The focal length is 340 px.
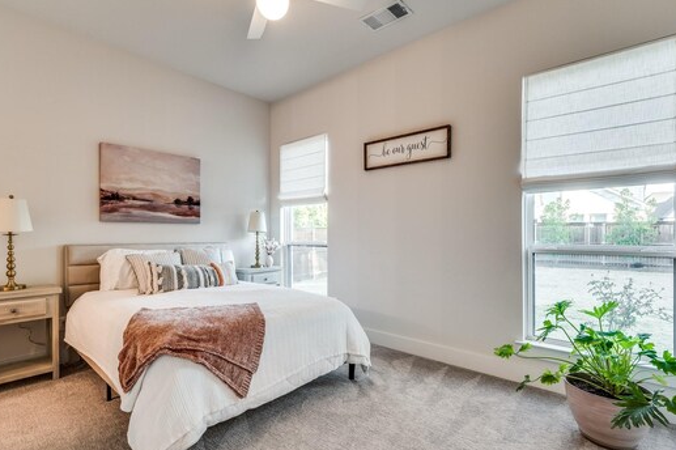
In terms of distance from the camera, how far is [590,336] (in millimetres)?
2021

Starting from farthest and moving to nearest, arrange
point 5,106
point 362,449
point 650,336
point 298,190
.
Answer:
point 298,190 → point 5,106 → point 650,336 → point 362,449

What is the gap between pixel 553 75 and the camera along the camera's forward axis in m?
2.67

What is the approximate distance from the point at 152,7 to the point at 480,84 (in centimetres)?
276

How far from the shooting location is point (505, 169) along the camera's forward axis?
2852 millimetres

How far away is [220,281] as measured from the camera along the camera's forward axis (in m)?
3.15

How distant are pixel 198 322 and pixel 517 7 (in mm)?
3295

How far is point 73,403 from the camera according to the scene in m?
2.20

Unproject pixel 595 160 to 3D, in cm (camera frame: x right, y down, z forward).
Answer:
(176, -44, 248)

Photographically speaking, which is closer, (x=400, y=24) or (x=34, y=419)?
(x=34, y=419)

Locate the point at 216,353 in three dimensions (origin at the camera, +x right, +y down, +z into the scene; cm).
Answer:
(-66, 69, 177)

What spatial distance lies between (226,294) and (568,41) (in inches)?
126

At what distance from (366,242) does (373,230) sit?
152 mm

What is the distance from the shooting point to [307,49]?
133 inches

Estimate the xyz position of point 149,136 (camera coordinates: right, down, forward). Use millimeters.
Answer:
(-2002, -930, 3517)

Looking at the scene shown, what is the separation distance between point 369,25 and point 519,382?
3.19 meters

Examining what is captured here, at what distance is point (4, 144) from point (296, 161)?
2814 millimetres

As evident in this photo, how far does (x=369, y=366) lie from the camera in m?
2.82

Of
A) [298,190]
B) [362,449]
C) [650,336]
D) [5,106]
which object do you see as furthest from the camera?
[298,190]

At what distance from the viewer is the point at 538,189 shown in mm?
2701

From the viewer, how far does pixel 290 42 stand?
10.6 ft

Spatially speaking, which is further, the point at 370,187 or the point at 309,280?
the point at 309,280

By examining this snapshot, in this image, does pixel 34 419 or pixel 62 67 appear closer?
pixel 34 419
